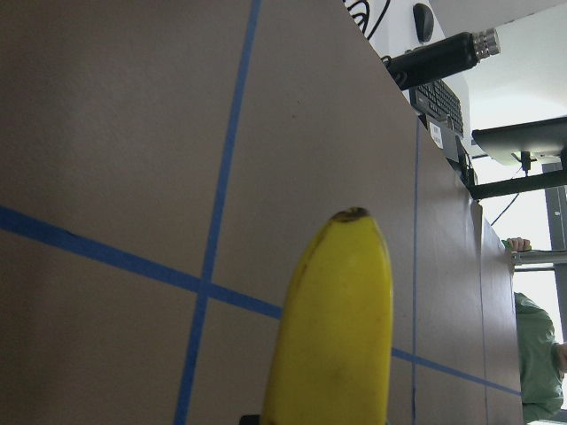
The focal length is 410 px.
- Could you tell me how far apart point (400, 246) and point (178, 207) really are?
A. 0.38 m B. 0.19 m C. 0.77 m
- A
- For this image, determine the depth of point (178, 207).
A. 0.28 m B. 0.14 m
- A
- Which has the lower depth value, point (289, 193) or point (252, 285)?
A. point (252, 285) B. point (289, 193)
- A
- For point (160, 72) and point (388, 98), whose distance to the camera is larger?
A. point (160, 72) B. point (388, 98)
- B
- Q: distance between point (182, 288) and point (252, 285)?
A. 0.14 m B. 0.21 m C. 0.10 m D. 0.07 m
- D
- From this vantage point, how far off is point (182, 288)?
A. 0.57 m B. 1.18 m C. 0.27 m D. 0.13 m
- C
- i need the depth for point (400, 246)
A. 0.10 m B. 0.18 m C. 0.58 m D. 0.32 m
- C
